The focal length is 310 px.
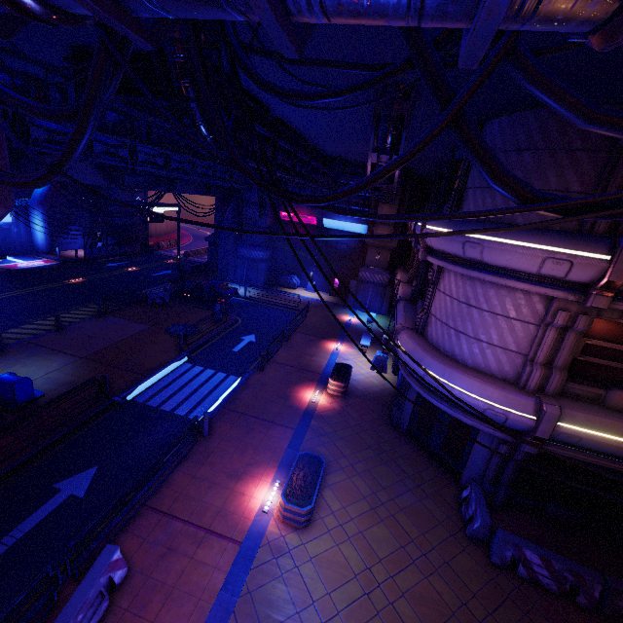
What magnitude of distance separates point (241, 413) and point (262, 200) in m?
22.4

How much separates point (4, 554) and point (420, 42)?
43.4 ft

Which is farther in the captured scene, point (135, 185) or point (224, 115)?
point (135, 185)

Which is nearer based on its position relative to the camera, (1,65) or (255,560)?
(255,560)

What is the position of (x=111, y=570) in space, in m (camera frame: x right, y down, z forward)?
(-4.61, 5.98, 7.18)

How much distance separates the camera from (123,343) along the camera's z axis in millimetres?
18047

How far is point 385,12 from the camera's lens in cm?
225

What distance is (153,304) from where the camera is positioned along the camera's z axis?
79.7 feet

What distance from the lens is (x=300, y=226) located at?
109 feet

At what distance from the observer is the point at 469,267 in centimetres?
979

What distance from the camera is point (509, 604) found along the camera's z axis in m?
8.22

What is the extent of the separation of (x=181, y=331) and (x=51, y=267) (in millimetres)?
19912

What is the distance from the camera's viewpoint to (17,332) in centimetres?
1786

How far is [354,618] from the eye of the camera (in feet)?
24.5

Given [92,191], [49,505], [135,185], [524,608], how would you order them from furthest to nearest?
[135,185], [49,505], [524,608], [92,191]

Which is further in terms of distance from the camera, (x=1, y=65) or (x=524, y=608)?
(x=1, y=65)

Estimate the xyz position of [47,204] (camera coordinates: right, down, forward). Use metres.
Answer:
(-27.49, -11.09, 32.41)

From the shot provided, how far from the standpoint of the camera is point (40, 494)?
369 inches

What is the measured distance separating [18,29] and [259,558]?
11186 mm

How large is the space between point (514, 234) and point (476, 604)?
9785mm

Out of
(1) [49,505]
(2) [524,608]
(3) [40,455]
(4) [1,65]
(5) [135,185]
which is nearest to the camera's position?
(2) [524,608]

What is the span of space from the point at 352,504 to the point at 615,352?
9.25 meters

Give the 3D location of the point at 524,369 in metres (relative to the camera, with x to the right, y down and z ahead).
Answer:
(6.53, 1.78, 9.56)
